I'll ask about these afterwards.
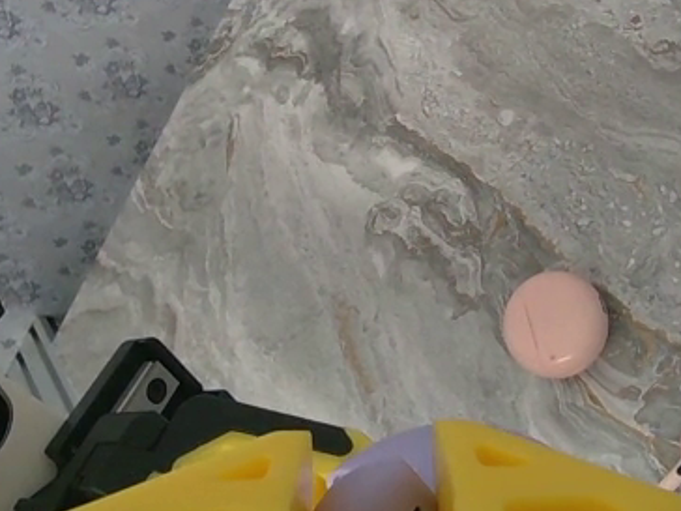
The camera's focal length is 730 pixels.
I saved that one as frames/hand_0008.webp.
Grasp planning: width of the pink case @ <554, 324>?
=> 0.049 meters
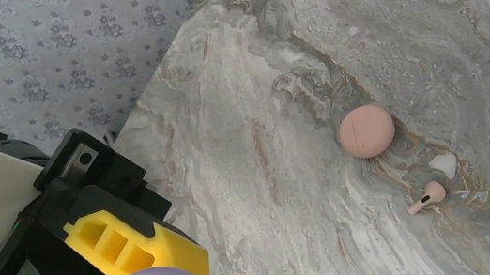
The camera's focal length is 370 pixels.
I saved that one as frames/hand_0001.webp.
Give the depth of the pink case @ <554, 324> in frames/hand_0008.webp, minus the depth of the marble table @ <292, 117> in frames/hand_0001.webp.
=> -0.091 meters
